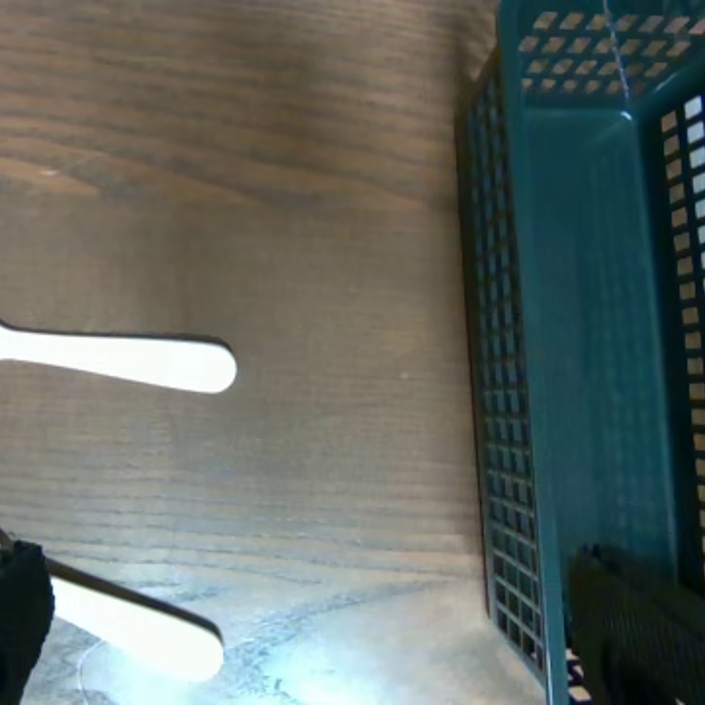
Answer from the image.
<question>Moving the dark green basket @ x=660, y=422 the least distance sideways to touch a side border, which border, left or right, would it touch?</question>
<answer>right</answer>
<question>Is the part of the dark green basket @ x=660, y=422 lost if only the right half of the frame is kept?</question>
<answer>no</answer>
